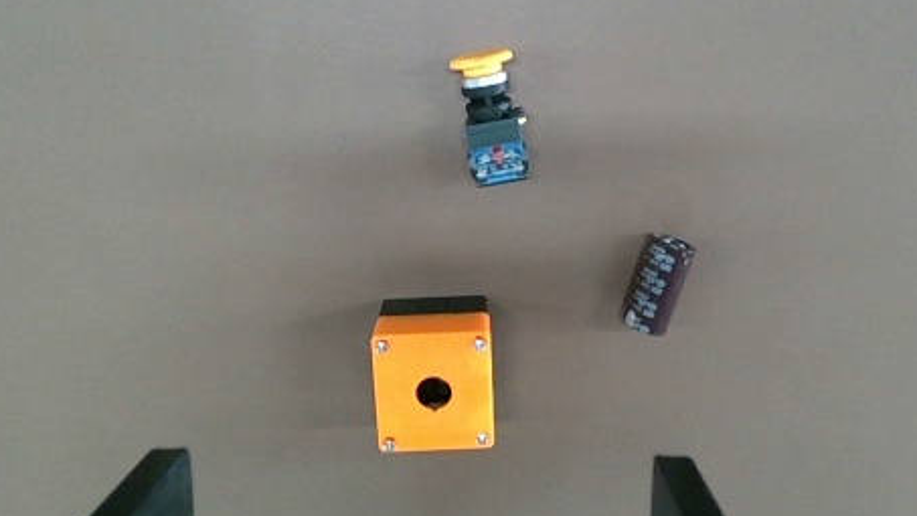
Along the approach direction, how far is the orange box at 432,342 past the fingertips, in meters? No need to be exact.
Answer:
0.30 m in the pointing direction.
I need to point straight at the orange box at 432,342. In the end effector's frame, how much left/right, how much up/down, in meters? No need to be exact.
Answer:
Shift 0.02 m left and 0.07 m down.
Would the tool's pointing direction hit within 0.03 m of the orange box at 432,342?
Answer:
Nope
